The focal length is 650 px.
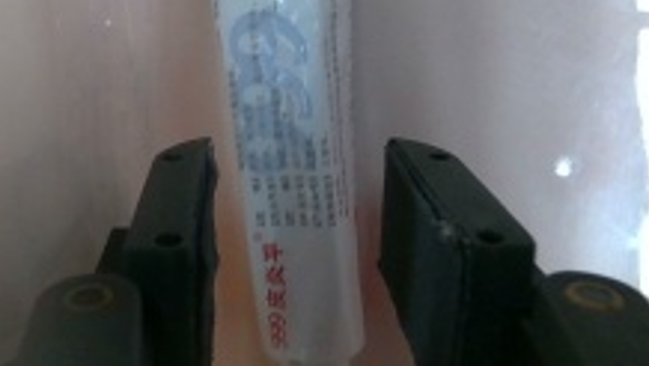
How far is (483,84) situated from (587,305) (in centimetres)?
6.9

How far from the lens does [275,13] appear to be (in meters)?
0.122

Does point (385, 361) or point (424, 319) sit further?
point (385, 361)

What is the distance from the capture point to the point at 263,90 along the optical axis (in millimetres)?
125

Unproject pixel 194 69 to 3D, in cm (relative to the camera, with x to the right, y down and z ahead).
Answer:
(-2.8, -2.4, 13.7)

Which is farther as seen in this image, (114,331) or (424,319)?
(424,319)

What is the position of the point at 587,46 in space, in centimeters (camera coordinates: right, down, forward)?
(4.9, -2.6, 12.8)

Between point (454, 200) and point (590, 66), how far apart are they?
2.36 inches

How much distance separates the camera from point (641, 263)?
138 millimetres

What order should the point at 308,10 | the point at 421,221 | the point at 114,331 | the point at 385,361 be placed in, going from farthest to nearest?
the point at 385,361, the point at 308,10, the point at 421,221, the point at 114,331

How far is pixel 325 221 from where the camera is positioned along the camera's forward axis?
0.130m

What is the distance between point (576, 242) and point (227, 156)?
74 millimetres

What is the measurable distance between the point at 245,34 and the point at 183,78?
0.022m

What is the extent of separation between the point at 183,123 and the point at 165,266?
0.073m

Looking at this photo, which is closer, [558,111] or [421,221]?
[421,221]

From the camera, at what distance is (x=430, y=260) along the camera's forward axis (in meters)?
0.085

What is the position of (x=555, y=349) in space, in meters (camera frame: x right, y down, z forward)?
(0.023, 0.017, 0.069)

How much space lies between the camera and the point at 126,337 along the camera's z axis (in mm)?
63

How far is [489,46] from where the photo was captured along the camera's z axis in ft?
0.430

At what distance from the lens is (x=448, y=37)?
0.132 metres

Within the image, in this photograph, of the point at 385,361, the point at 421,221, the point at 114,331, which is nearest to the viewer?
the point at 114,331

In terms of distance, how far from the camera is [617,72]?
12.9 cm

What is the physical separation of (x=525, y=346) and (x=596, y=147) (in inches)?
2.77
